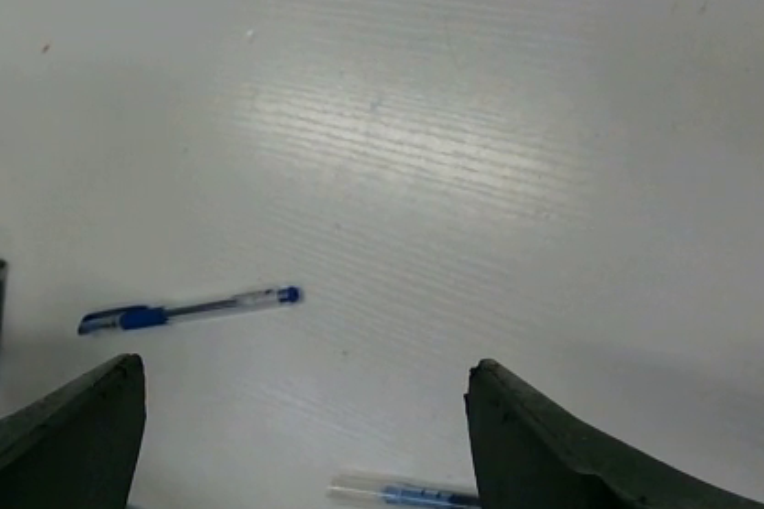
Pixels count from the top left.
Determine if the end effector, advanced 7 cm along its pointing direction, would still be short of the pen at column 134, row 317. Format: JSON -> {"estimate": true}
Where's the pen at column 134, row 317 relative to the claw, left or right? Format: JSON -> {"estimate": "left"}
